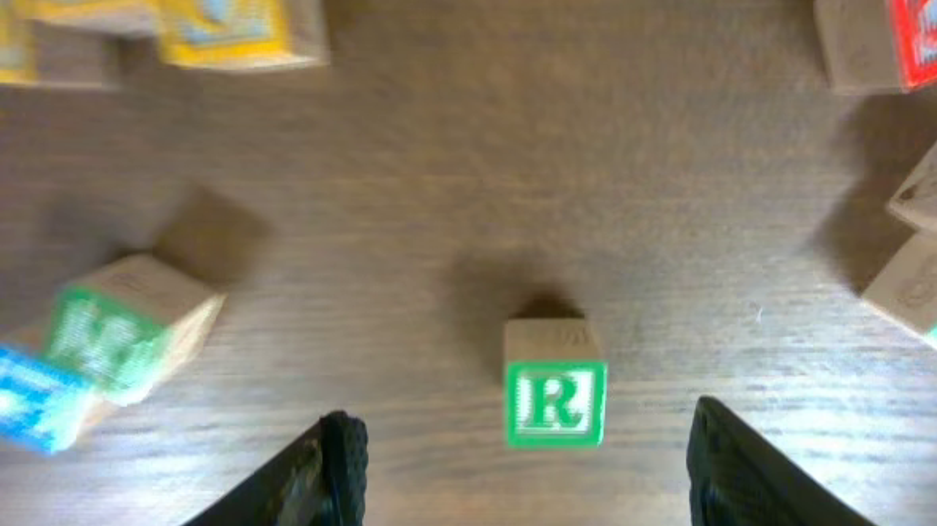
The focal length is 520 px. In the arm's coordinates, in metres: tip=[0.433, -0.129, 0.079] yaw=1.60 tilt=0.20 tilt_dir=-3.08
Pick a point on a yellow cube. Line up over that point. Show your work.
Yellow cube: pixel (242, 13)
Going straight down, the gripper lands at: (507, 288)
Gap right in the picture ≈ -0.067 m
Gap up in the picture ≈ 0.081 m
Picture right, in the arm's axes = (cos(yaw), sin(yaw)) = (cos(1.60), sin(1.60)) = (-0.029, 1.000)
Picture up, in the arm's axes = (-sin(yaw), cos(yaw)) = (-1.000, -0.029)
Move = gap right × picture right + gap up × picture up = -0.067 × (-0.029, 1.000) + 0.081 × (-1.000, -0.029) = (-0.079, -0.069) m
Target = tip + move = (0.433, -0.129) + (-0.079, -0.069) = (0.354, -0.198) m
Distance to move = √((-0.079)² + (-0.069)²) = 0.105 m
Already lined up (within 0.02 m)? 0.105 ≥ 0.02, so no
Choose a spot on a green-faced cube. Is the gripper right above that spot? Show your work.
Green-faced cube: pixel (556, 367)
Going straight down, the gripper lands at: (507, 288)
Gap right in the picture ≈ 0.015 m
Gap up in the picture ≈ -0.015 m
Picture right, in the arm's axes = (cos(yaw), sin(yaw)) = (cos(1.60), sin(1.60)) = (-0.029, 1.000)
Picture up, in the arm's axes = (-sin(yaw), cos(yaw)) = (-1.000, -0.029)
Move = gap right × picture right + gap up × picture up = 0.015 × (-0.029, 1.000) + (-0.015) × (-1.000, -0.029) = (0.015, 0.015) m
Target = tip + move = (0.433, -0.129) + (0.015, 0.015) = (0.448, -0.114) m
Distance to move = √(0.015² + 0.015²) = 0.021 m
Lined up (within 0.02 m)? 0.021 ≥ 0.02, so no
